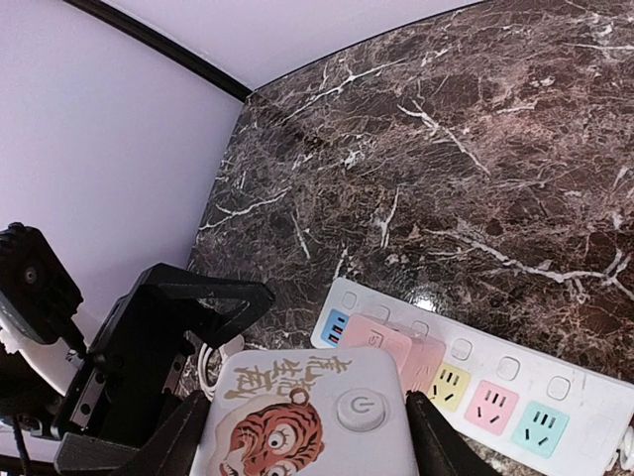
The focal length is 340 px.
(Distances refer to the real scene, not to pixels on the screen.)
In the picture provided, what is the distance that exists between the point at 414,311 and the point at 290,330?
0.19 metres

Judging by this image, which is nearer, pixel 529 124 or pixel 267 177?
pixel 529 124

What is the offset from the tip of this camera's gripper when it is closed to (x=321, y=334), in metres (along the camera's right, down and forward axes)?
(0.014, 0.047, 0.247)

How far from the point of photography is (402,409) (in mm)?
81

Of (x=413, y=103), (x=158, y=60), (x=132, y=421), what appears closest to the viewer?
(x=132, y=421)

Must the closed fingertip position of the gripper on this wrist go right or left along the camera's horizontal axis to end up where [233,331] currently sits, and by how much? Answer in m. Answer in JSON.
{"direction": "left", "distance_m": 0.044}

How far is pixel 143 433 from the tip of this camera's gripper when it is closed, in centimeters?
12.3

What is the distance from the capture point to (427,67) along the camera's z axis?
39.2 centimetres

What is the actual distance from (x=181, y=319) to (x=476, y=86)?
37.5 centimetres

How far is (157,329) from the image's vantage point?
0.18m

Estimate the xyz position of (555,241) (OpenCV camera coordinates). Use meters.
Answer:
(0.205, 0.002, 0.231)

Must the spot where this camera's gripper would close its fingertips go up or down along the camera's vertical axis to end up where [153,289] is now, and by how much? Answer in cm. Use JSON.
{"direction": "up", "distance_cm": 2.3}

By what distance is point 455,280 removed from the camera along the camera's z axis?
0.947ft

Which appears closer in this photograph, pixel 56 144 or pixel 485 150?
pixel 485 150

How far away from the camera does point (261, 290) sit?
0.17 metres

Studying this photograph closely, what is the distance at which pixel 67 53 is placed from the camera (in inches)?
20.61

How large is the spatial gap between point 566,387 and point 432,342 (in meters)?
0.11

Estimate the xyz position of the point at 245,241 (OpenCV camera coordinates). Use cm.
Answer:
(-10.4, 0.4, 55.7)

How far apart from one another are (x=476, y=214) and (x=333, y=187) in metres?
0.20

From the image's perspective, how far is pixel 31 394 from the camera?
0.15 meters

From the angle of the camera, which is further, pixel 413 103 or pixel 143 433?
pixel 413 103

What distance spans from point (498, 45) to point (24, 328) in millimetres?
496

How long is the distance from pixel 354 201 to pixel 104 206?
520 mm

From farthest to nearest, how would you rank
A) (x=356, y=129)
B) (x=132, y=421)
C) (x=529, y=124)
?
(x=356, y=129)
(x=529, y=124)
(x=132, y=421)

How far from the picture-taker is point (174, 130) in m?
0.71

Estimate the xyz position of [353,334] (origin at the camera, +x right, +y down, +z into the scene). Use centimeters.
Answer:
(3.3, 7.0, 24.2)

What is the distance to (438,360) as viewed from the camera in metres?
0.24
